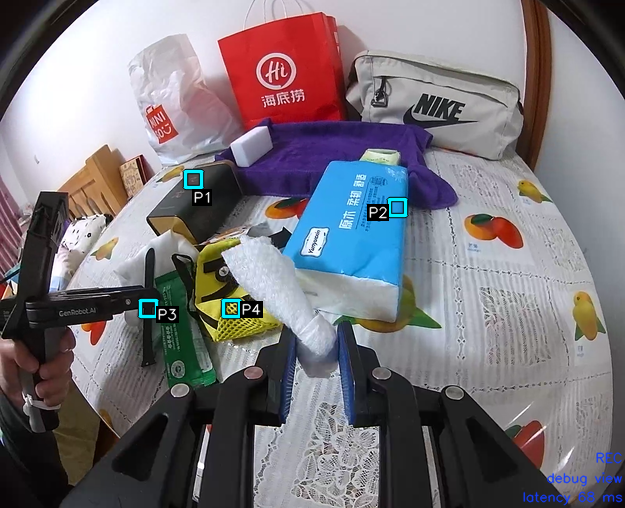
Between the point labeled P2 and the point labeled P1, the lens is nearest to the point labeled P2.
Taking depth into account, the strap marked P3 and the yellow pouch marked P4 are 10.6 cm apart.
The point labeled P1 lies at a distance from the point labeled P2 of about 25.9 cm.
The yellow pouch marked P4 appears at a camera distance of 17.4 cm.
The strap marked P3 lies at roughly 19.6 cm from the camera.
